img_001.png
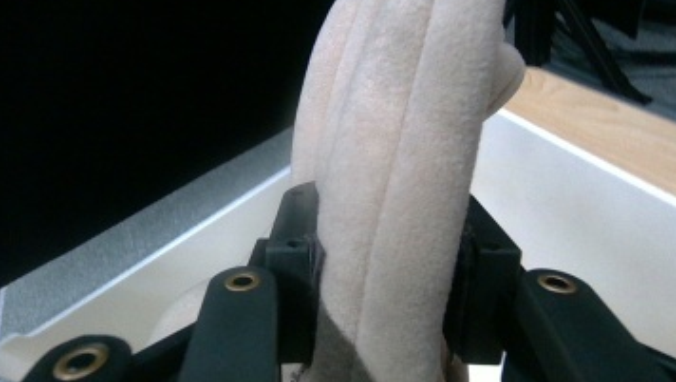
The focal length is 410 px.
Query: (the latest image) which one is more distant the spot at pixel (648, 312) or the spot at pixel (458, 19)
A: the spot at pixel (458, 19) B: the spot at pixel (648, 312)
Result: B
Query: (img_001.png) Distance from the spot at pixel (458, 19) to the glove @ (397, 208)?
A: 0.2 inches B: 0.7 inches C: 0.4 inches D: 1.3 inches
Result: D
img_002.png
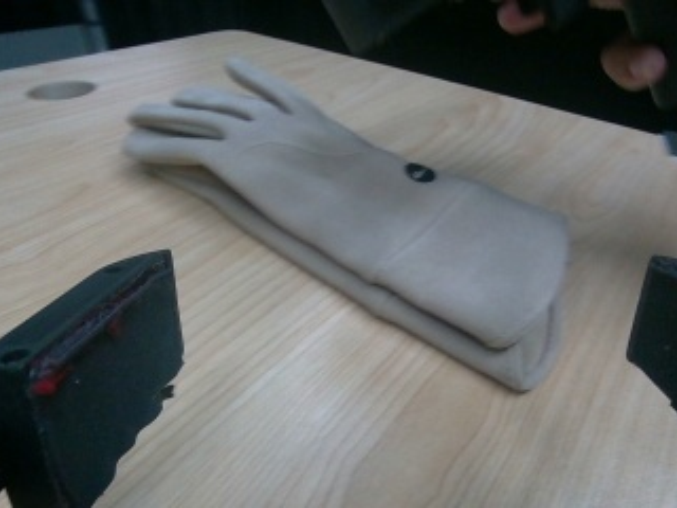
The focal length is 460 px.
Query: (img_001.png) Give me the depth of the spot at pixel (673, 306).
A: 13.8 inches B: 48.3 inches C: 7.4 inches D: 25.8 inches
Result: C
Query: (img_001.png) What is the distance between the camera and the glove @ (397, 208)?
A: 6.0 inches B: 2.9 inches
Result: B
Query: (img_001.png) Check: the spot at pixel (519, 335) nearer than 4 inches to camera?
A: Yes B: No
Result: A
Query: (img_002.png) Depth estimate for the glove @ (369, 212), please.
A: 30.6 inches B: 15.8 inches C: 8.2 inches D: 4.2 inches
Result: C
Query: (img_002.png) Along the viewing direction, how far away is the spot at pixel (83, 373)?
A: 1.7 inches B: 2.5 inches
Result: B
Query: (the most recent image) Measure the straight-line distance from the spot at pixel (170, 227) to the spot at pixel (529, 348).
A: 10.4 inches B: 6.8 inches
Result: B
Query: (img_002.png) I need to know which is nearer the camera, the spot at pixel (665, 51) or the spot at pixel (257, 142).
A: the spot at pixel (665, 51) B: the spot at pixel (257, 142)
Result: A
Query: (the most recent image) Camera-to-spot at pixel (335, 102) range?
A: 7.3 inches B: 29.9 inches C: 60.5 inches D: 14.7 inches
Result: D
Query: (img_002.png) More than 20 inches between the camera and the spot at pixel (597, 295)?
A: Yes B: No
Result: B
